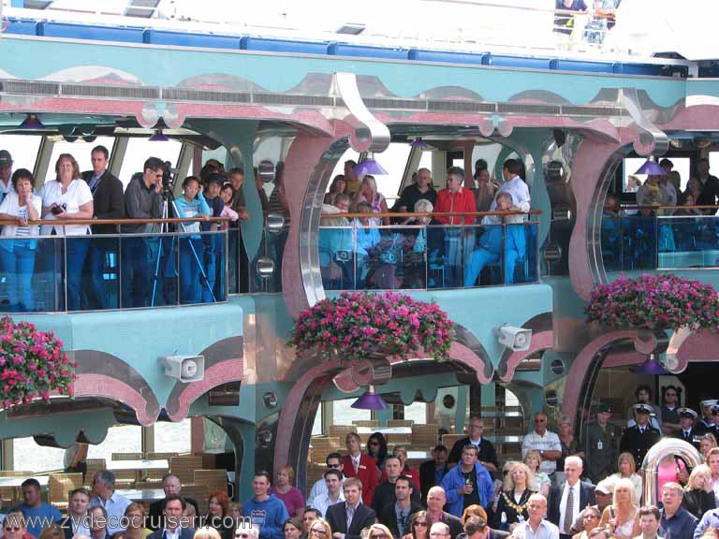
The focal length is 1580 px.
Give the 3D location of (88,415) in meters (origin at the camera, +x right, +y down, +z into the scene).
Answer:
(-3.31, 1.79, 19.34)

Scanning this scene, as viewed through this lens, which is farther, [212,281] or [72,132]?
[72,132]

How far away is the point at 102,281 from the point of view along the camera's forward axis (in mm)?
17766

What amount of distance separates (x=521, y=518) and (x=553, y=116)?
7.85 meters

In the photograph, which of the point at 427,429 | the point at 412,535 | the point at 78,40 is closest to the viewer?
the point at 412,535

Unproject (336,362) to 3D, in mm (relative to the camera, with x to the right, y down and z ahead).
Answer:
(-290, 1178, 20000)

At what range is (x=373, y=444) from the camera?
20.8 metres

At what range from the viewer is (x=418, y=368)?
22578mm

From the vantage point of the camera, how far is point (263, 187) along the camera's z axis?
799 inches

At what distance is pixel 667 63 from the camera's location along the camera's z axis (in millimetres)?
23734

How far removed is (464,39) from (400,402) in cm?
557

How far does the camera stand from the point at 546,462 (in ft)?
68.6

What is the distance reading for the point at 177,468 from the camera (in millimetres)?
22938

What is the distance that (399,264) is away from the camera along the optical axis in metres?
20.8

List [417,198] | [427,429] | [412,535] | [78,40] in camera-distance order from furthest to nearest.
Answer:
[427,429] > [417,198] > [78,40] > [412,535]

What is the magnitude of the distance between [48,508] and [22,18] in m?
5.36

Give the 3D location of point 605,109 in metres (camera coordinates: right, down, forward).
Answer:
(3.56, -2.32, 22.89)

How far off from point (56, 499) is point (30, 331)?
5803mm

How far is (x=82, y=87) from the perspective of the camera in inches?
693

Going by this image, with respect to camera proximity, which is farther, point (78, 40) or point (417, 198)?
point (417, 198)

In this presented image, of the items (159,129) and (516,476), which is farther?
(159,129)

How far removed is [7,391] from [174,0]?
5511 mm

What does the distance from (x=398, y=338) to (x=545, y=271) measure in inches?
215
